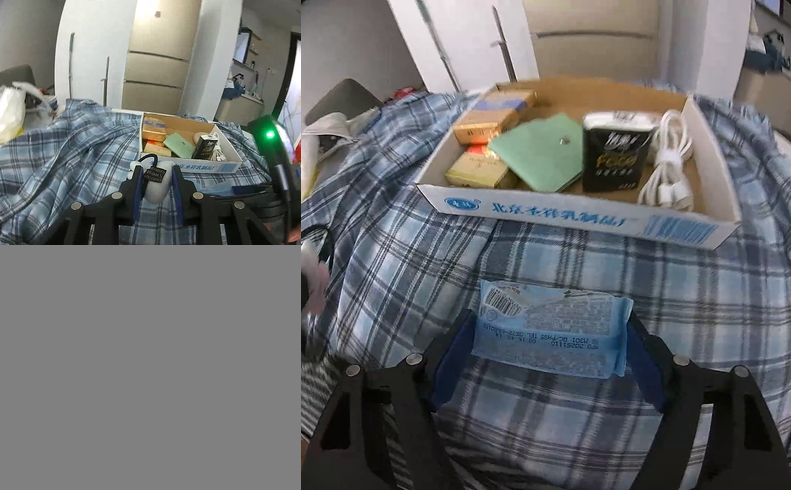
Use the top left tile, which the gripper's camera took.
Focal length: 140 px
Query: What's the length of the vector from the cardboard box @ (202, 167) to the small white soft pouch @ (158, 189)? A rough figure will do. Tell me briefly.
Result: Straight line: 19 cm.
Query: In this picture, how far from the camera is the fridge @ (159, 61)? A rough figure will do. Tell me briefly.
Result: Looks like 104 cm.
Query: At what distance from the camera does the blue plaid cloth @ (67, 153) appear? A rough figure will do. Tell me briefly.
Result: About 23 cm from the camera.
